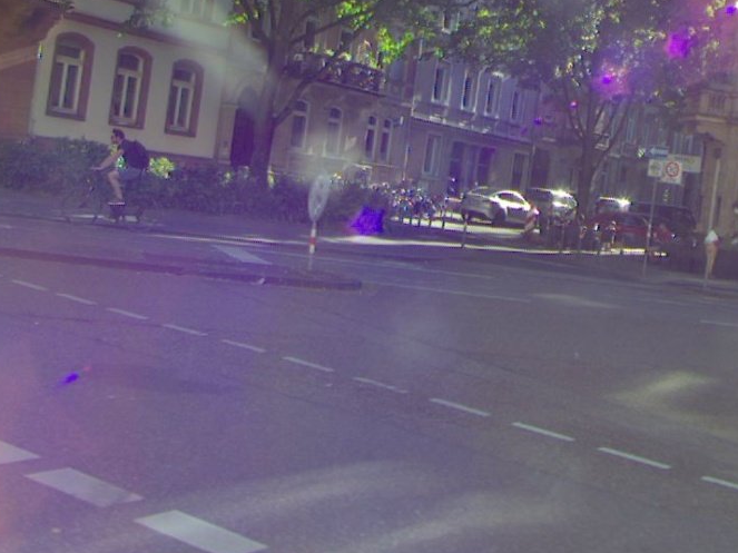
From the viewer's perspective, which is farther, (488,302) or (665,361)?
(488,302)

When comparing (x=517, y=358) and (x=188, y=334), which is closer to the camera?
(x=188, y=334)

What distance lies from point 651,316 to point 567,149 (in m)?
46.1

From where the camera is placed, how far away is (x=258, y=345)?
9554 millimetres

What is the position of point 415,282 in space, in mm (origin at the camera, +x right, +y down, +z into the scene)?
(763, 73, 17498)

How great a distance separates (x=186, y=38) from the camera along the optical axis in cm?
3747

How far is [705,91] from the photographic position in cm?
3527

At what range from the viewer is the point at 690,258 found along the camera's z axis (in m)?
31.2

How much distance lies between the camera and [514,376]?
9.90 meters

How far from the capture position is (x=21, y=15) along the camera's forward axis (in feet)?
103

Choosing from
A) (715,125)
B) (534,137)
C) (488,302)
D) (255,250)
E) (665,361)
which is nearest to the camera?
(665,361)

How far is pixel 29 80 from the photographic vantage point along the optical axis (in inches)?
1288

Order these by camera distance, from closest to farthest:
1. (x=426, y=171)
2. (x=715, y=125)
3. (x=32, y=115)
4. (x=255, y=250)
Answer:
(x=255, y=250), (x=32, y=115), (x=715, y=125), (x=426, y=171)

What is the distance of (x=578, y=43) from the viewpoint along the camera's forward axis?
3152 centimetres

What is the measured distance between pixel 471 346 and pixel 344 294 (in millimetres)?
3005

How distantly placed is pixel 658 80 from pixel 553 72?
419 inches

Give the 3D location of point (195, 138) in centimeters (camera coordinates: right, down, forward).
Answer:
(-599, -466, 3845)

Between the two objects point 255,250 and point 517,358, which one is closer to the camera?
point 517,358

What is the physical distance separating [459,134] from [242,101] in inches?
589

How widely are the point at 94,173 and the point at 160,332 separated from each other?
16.7 metres

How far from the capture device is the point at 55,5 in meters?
31.7

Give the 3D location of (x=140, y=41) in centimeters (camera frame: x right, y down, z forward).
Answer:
(-738, -738, 3597)

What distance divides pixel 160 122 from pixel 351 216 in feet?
41.1
